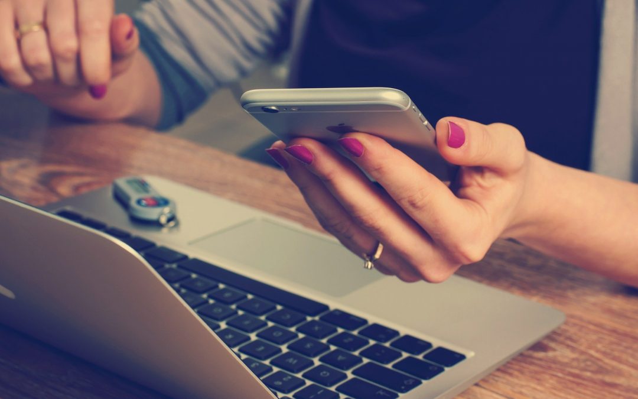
[INFO] distance the silver smartphone at (350, 118) to the keychain fob at (143, 201) (cm): 19.7
